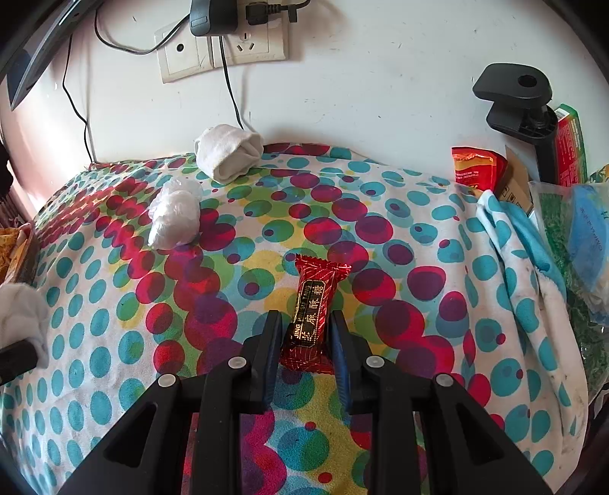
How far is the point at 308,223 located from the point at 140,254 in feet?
0.487

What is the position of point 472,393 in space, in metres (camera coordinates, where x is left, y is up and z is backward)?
(-0.097, -0.078, -0.092)

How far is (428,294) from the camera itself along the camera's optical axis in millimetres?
135

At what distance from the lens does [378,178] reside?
0.729 feet

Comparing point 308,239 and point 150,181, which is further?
point 150,181

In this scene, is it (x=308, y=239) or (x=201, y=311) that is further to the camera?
(x=308, y=239)

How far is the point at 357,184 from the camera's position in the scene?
21.5cm

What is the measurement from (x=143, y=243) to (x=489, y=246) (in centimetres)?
30.5

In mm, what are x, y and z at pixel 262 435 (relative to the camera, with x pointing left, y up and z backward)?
(21, -87, -90)

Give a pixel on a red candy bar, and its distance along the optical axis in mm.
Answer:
(312, 312), 115 mm

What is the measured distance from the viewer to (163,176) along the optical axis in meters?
0.249

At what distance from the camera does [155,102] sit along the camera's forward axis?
225 millimetres

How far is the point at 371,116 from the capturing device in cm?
20.8

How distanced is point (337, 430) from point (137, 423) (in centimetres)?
8.8

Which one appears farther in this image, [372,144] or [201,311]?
[372,144]

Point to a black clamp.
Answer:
[517,99]

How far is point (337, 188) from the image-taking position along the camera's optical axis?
211 millimetres

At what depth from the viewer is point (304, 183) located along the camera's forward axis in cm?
21.8

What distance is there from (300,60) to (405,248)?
209mm
